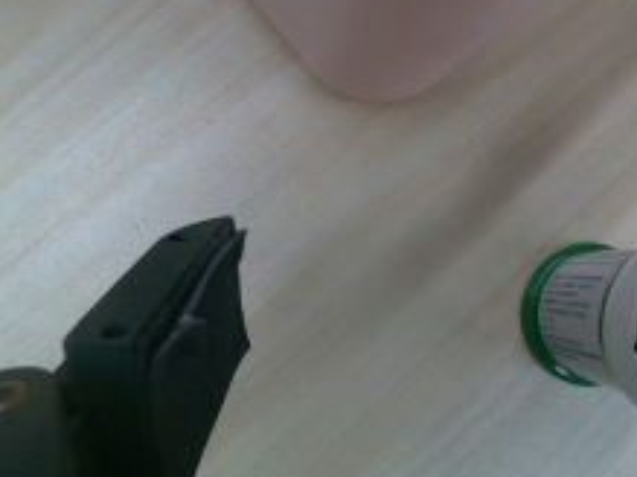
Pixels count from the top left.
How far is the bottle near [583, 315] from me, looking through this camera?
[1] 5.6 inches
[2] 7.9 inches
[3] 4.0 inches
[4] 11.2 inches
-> [1]
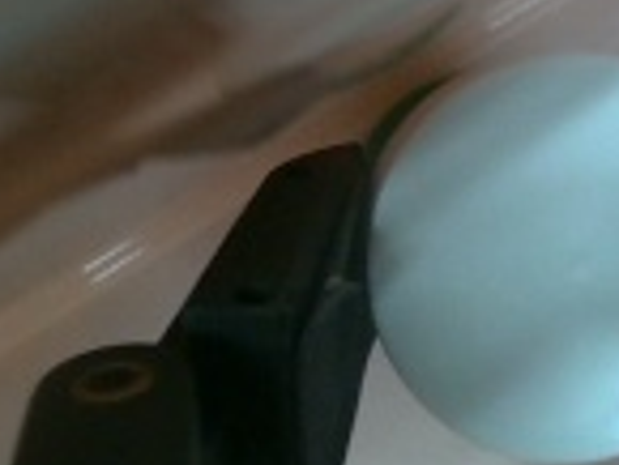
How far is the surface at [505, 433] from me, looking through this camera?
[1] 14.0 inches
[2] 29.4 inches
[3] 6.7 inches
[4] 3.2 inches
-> [4]
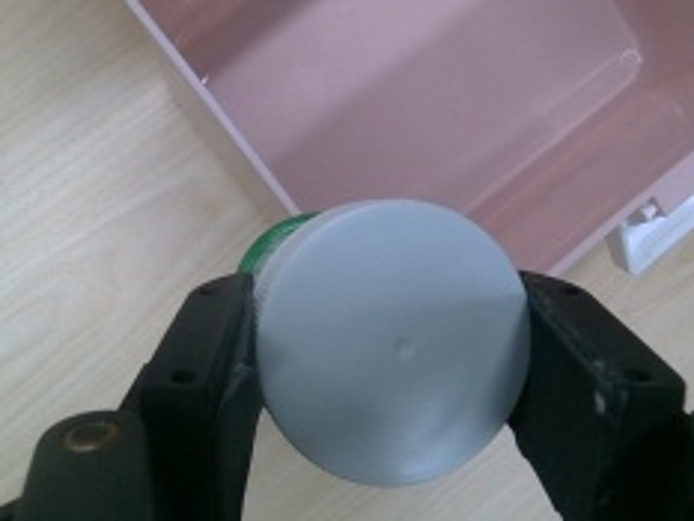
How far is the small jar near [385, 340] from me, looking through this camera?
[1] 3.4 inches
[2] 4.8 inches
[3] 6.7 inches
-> [1]
